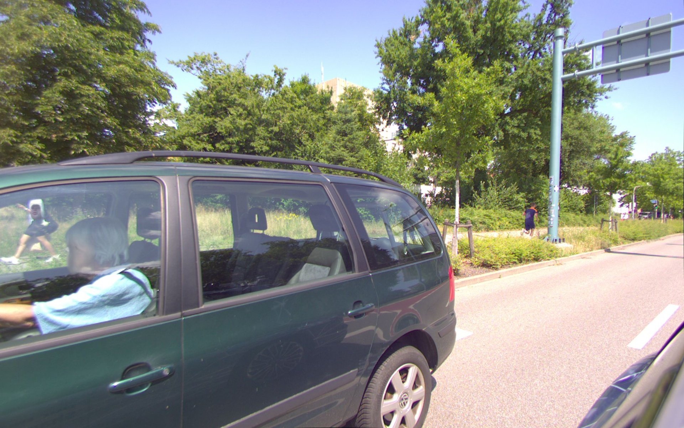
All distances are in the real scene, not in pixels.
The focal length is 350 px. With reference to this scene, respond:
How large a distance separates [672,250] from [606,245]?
2.51 m

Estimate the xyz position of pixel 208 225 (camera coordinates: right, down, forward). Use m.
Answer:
(-0.60, 0.07, 1.66)

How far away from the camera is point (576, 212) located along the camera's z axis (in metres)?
31.3

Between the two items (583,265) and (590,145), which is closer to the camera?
(583,265)

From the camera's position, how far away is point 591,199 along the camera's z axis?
121 ft

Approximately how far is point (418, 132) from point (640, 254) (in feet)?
34.4

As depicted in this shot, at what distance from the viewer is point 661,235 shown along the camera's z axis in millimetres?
20218

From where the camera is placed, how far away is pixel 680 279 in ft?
25.7

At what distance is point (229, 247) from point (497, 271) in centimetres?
693

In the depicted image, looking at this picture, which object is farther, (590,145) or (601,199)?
(601,199)

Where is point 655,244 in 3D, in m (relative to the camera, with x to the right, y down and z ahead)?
(15.24, 1.58, 16.92)

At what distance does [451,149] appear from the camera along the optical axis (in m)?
8.83

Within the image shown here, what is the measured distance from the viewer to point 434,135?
8.75 m

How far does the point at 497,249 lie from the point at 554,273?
4.52 feet

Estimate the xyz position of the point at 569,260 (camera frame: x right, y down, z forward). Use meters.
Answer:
(7.20, 1.50, 10.99)

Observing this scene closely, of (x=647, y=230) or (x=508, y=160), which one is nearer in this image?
(x=647, y=230)

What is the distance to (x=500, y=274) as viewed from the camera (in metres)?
8.19

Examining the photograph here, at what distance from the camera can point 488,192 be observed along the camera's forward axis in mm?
25079

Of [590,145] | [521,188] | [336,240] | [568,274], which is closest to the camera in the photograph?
[336,240]

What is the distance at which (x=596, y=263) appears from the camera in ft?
34.6

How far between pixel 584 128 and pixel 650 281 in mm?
30207

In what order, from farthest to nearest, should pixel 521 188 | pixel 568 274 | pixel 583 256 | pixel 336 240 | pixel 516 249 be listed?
1. pixel 521 188
2. pixel 583 256
3. pixel 516 249
4. pixel 568 274
5. pixel 336 240

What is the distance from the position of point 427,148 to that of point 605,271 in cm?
536
